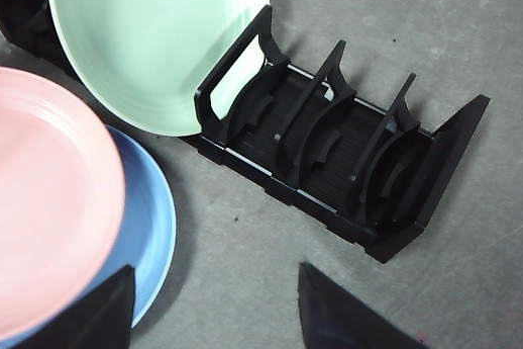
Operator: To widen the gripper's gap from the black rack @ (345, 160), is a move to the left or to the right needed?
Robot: left
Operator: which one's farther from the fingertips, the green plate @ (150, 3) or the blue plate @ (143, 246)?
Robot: the green plate
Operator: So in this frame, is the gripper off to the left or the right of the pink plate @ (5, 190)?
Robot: right
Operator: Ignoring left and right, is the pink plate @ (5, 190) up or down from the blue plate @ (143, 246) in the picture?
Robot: up
